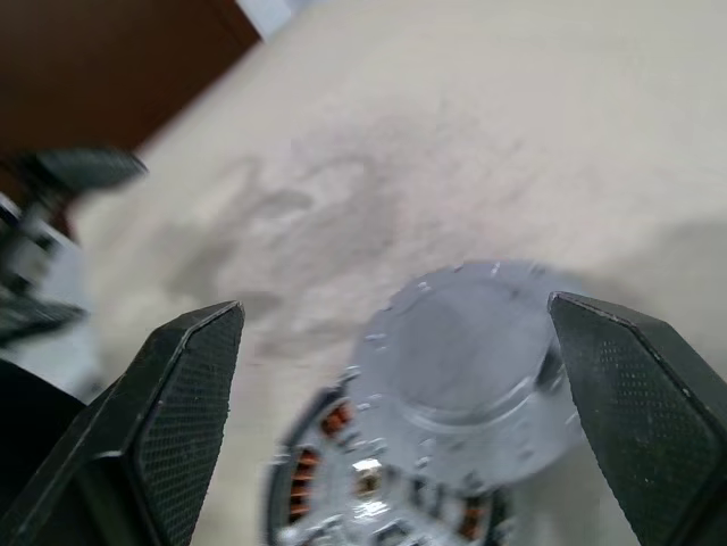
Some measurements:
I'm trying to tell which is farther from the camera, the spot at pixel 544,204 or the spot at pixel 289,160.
The spot at pixel 289,160.

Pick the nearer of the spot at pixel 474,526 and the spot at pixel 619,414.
The spot at pixel 619,414.

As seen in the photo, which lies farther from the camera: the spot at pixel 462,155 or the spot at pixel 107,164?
The spot at pixel 462,155.

